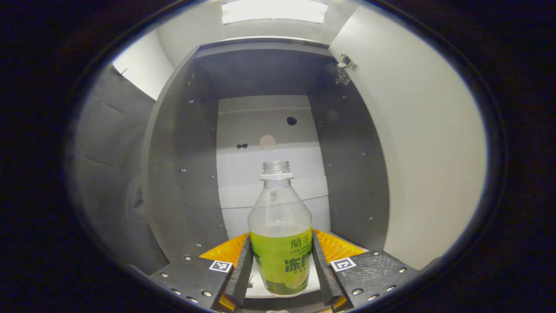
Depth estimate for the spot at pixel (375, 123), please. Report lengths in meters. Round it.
About 0.22 meters.
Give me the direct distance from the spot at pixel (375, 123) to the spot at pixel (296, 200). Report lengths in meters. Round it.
It's about 0.23 meters.
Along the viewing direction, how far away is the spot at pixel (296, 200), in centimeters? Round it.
12 centimeters.
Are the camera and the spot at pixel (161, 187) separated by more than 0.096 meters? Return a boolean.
True
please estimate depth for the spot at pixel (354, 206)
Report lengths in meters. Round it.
It's 0.31 meters away.
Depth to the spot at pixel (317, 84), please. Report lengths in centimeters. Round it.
Looks like 42 centimeters.
